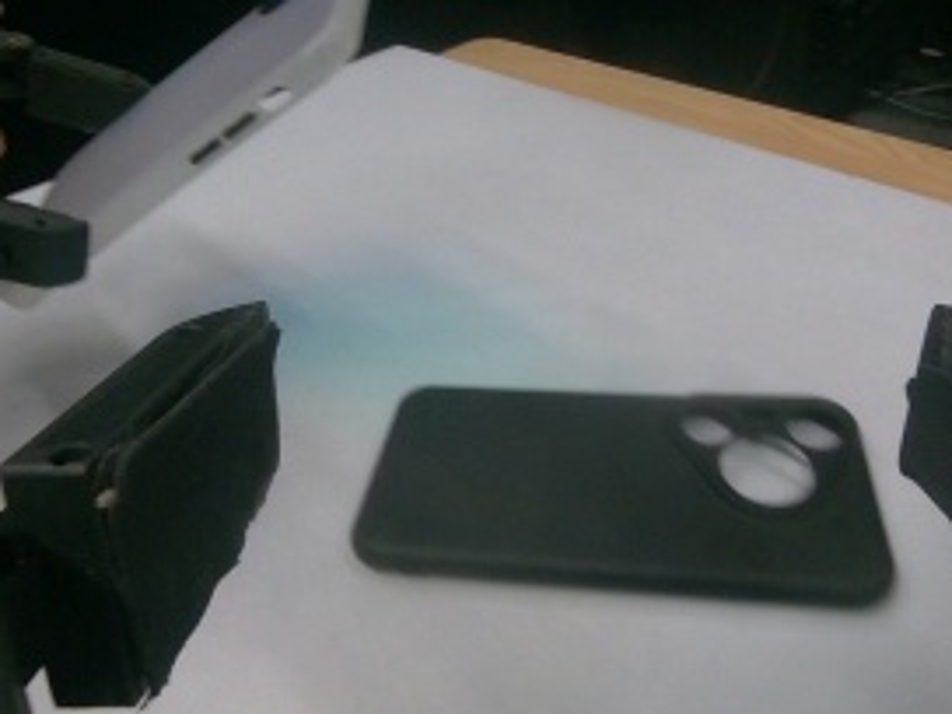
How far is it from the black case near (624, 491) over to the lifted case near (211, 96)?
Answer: 17.1 centimetres
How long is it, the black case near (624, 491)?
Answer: 16.1 centimetres
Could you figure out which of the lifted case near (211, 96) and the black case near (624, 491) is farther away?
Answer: the black case
